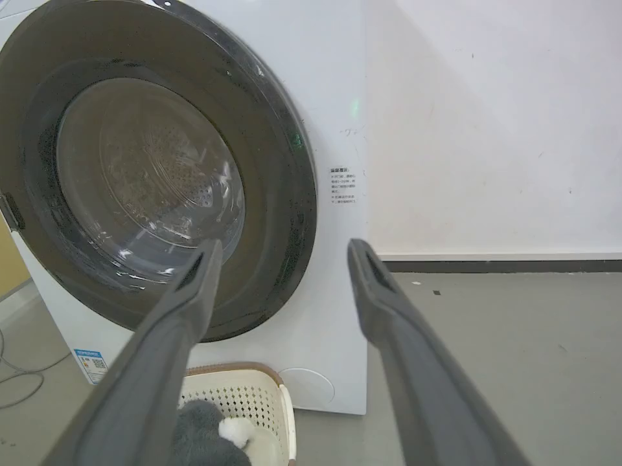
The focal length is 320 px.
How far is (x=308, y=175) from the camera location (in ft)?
1.162

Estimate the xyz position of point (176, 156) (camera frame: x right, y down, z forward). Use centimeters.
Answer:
(-20.0, -11.4, 45.3)

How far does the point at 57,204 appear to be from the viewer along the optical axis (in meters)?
0.454

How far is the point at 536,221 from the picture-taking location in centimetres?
92.4

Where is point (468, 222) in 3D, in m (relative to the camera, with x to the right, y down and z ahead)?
(0.445, -0.030, 0.940)

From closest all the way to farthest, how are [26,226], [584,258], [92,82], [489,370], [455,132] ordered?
[92,82]
[26,226]
[489,370]
[455,132]
[584,258]

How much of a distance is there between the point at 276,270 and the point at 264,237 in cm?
4.8

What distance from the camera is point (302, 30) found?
0.331 m

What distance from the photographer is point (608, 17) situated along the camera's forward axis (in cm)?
70.0

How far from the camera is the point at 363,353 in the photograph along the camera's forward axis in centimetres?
52.5

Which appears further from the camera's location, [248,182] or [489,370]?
[489,370]

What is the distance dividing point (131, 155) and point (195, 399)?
444 millimetres

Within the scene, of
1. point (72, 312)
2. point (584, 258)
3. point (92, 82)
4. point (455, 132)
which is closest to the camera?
point (92, 82)

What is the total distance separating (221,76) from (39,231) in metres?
0.397

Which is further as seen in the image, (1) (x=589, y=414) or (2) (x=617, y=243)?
(2) (x=617, y=243)

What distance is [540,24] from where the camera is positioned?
2.354 ft

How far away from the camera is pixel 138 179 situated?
48.0cm

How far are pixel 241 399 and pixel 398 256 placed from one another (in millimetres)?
631

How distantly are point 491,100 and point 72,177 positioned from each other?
90.9 cm

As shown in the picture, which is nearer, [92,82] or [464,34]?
[92,82]

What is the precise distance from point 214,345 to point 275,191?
33.5cm

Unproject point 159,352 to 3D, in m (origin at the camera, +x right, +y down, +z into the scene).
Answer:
(-0.034, 0.027, 0.067)

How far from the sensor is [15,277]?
0.972 m
